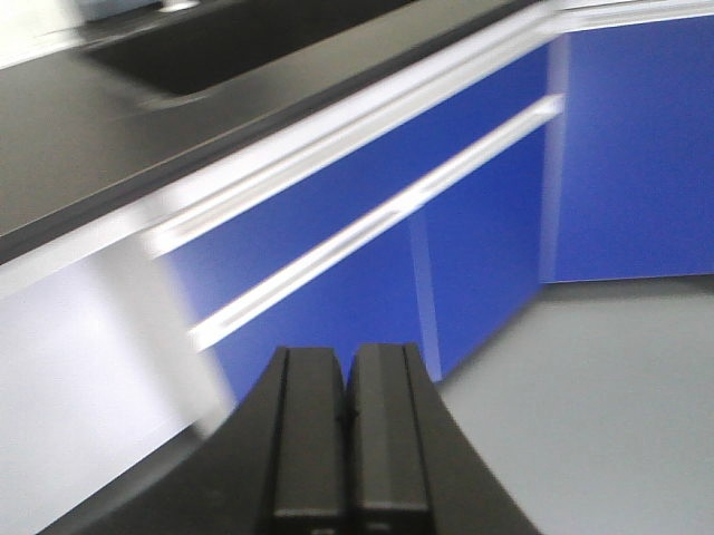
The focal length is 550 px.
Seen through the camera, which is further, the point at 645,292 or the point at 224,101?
the point at 645,292

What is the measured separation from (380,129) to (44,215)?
405 mm

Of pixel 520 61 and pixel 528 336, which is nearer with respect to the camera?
pixel 520 61

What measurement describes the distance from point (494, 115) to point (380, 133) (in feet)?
0.784

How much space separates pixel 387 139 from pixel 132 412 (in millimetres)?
721

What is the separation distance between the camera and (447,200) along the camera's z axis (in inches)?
33.22

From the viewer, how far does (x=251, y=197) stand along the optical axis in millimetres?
617

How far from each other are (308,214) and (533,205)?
0.557 metres

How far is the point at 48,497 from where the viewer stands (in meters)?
1.088

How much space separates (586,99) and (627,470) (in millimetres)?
699

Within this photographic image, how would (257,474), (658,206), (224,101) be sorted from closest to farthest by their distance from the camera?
(257,474) → (224,101) → (658,206)

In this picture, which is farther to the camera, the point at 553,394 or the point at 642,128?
the point at 553,394

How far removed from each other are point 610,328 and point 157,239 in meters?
1.118

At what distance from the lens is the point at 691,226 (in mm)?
1129

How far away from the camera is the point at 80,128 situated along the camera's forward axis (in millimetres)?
592

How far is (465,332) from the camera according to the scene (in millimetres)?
1025

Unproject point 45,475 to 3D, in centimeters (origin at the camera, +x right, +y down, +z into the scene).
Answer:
(-56.8, 44.2, 105.3)

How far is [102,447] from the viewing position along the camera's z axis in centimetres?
106.2

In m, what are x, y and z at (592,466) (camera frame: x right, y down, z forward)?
(0.480, 0.432, 1.070)

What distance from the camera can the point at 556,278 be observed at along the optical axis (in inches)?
48.69

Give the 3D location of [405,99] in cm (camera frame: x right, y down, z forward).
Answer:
(8.0, -18.8, 72.2)

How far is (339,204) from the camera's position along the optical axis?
2.277 feet

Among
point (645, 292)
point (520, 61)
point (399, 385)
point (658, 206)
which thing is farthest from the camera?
point (645, 292)
